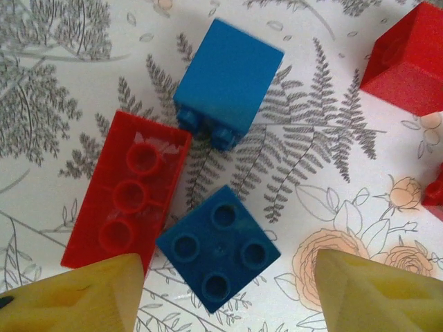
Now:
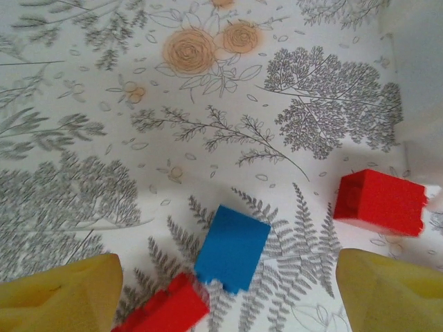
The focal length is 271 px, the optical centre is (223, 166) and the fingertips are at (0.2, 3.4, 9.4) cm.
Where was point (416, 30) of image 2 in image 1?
out of view
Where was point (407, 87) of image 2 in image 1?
out of view
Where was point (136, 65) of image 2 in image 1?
out of view
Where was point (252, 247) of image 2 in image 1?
[255, 77]
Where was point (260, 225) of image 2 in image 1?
[269, 50]
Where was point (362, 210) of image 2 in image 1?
[408, 53]
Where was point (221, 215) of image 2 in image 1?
[216, 33]
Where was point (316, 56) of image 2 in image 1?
out of view
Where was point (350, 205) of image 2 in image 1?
[386, 63]
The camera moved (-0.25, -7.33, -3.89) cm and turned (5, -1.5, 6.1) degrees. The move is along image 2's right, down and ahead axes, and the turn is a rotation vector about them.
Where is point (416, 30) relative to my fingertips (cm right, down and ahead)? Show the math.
Same point in image 1: out of view, so can't triangulate
Depth by eye ≈ 18.9 cm
Right of the camera ≈ 13.6 cm
Down from the camera ≈ -9.6 cm
From the fingertips = (right, down, depth) - fingertips = (13.6, -9.6, 18.9) - (0.2, 3.4, 9.4) = (13.4, -13.0, 9.5) cm
Between the fingers? no
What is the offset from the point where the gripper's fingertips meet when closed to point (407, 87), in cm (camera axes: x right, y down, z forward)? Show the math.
Same point in image 1: out of view, so can't triangulate
Depth by eye ≈ 19.6 cm
Right of the camera ≈ 13.5 cm
Down from the camera ≈ -5.8 cm
From the fingertips = (right, down, depth) - fingertips = (13.5, -5.8, 19.6) - (0.2, 3.4, 9.4) = (13.3, -9.2, 10.2) cm
Between the fingers? no
